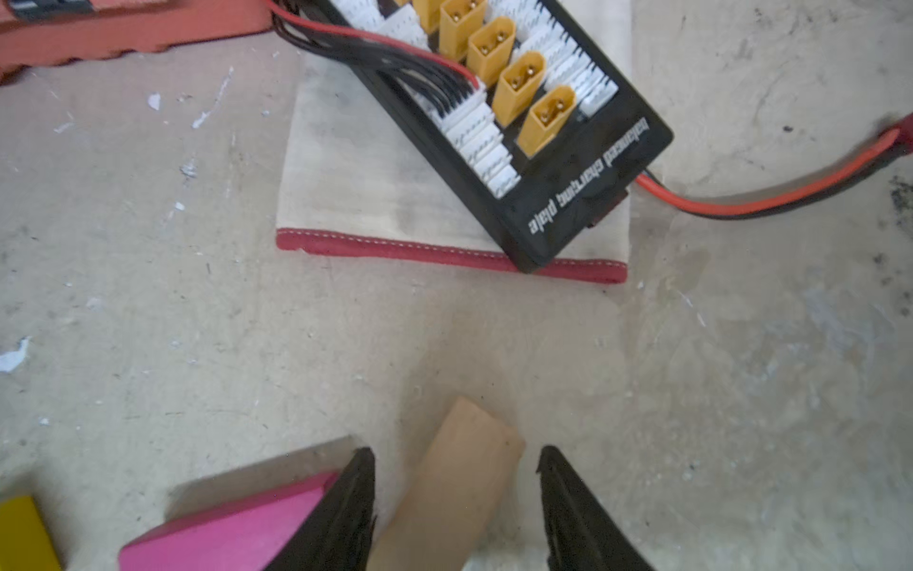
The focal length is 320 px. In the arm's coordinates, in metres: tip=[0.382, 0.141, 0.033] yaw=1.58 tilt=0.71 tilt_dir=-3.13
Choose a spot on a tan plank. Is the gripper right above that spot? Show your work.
Tan plank: at (464, 475)
Going straight down, the gripper lands at: (451, 461)
Offset right in the picture ≈ 0.004 m
Offset up in the picture ≈ -0.004 m
Picture right, in the arm's axes = (cos(yaw), sin(yaw)) = (cos(1.58), sin(1.58)) = (-0.009, 1.000)
Picture up, in the arm's axes = (-sin(yaw), cos(yaw)) = (-1.000, -0.009)
Move = offset right × picture right + offset up × picture up = 0.004 × (-0.009, 1.000) + (-0.004) × (-1.000, -0.009) = (0.004, 0.004) m
Target = tip + move = (0.382, 0.141) + (0.004, 0.004) = (0.386, 0.145) m
Length of the move = √(0.004² + 0.004²) = 0.006 m
Lined up (within 0.02 m)? 0.006 < 0.02, so yes
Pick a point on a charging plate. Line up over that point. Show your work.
Charging plate: at (592, 190)
Going straight down, the gripper lands at: (451, 461)
Offset right in the picture ≈ 0.047 m
Offset up in the picture ≈ 0.080 m
Picture right, in the arm's axes = (cos(yaw), sin(yaw)) = (cos(1.58), sin(1.58)) = (-0.009, 1.000)
Picture up, in the arm's axes = (-sin(yaw), cos(yaw)) = (-1.000, -0.009)
Move = offset right × picture right + offset up × picture up = 0.047 × (-0.009, 1.000) + 0.080 × (-1.000, -0.009) = (-0.080, 0.046) m
Target = tip + move = (0.382, 0.141) + (-0.080, 0.046) = (0.302, 0.187) m
Length of the move = √((-0.080)² + 0.046²) = 0.092 m
Lined up before moving (within 0.02 m)? 0.092 ≥ 0.02, so no
